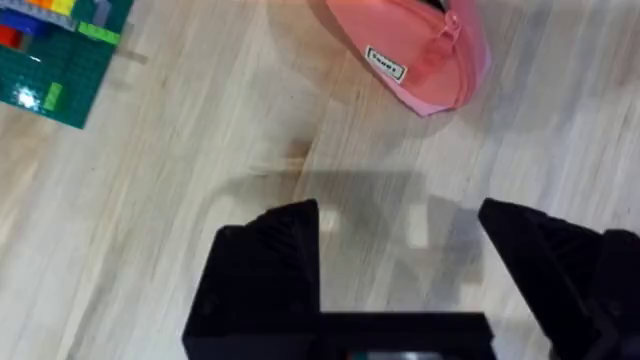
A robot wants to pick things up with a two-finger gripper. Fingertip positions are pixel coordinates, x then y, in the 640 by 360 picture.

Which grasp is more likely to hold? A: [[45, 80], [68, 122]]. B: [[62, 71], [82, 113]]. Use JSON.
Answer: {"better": "A", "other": "slips"}

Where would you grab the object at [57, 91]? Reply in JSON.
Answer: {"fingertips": [[45, 94], [74, 105]]}

